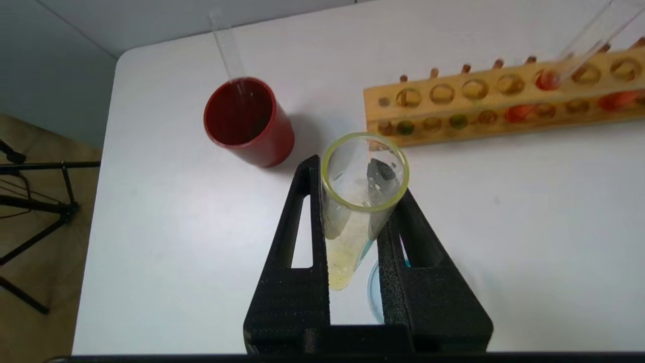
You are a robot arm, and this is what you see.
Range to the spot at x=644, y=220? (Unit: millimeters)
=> 317 millimeters.
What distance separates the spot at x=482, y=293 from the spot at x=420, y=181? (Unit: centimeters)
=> 13.3 centimeters.
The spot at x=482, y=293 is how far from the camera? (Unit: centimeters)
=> 33.0 centimeters.
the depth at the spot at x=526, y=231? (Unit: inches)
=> 13.2 inches.
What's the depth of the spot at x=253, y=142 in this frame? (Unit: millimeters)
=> 329 millimeters.
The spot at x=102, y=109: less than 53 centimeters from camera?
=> No.
